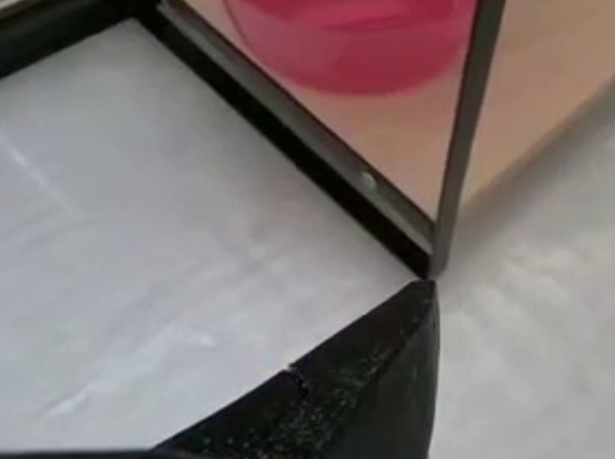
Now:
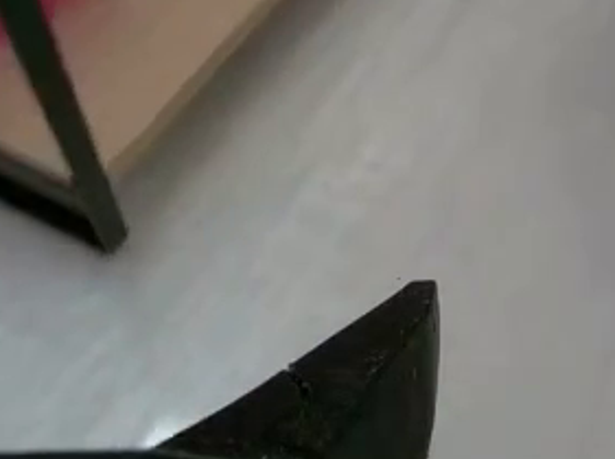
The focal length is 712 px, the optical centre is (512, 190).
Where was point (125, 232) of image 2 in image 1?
[445, 265]
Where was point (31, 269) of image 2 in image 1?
[367, 282]
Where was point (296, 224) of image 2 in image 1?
[583, 296]
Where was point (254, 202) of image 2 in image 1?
[551, 268]
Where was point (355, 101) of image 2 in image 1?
out of view
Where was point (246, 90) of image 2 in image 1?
[558, 167]
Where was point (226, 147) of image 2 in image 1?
[534, 213]
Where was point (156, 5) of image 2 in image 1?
[514, 82]
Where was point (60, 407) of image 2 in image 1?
hidden
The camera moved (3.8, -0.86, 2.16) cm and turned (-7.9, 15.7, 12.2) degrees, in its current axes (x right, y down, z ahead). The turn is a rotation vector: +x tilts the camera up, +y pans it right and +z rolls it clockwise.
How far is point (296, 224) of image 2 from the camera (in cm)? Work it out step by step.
In image 1: (583, 296)
Lens distortion: small
Corrected for the turn = (583, 296) rotated by (7.9, -15.7, -12.2) degrees = (398, 201)
Parallax in x = 398 - 296 = 102 px
Pixels from centre = 398 - 512 = -114 px
Depth = (focal length * move right - pixels from centre * move ahead) / parallax = (712 * 3.8 - (-114) * 2.16) / 102 = (2705.6 - (-246.24)) / 102 = 2951.84 / 102 = 28.9 cm
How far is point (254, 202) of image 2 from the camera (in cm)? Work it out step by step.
In image 1: (551, 268)
Lens distortion: small
Corrected for the turn = (551, 268) rotated by (7.9, -15.7, -12.2) degrees = (360, 181)
Parallax in x = 360 - 254 = 106 px
Pixels from centre = 360 - 512 = -152 px
Depth = (focal length * move right - pixels from centre * move ahead) / parallax = (712 * 3.8 - (-152) * 2.16) / 106 = (2705.6 - (-328.32)) / 106 = 3033.92 / 106 = 28.6 cm
